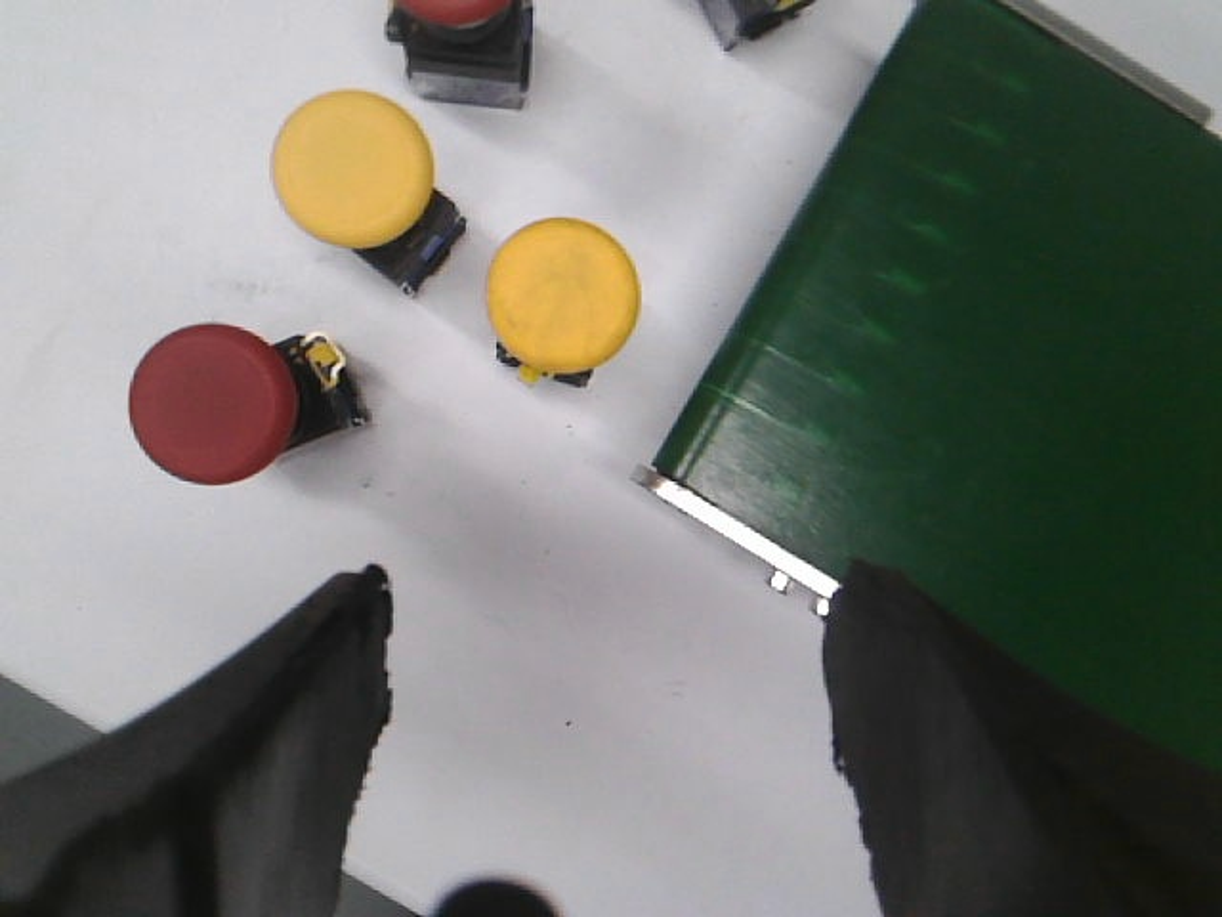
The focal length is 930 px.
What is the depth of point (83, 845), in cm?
6.0
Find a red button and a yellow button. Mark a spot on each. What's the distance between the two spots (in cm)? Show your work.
Red button: at (214, 390), depth ≈ 21.9 cm
Yellow button: at (350, 157), depth ≈ 22.4 cm
Offset across the image ≈ 6.3 cm
Depth offset = 22.4 − 21.9 = 0.5 cm
Total distance = √(offset across the image² + depth offset²) = √(6.3² + 0.5²) = 6.3 cm
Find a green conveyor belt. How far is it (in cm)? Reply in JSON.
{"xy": [961, 390], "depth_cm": 23.9}
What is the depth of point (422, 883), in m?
0.29
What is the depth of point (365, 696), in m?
0.11
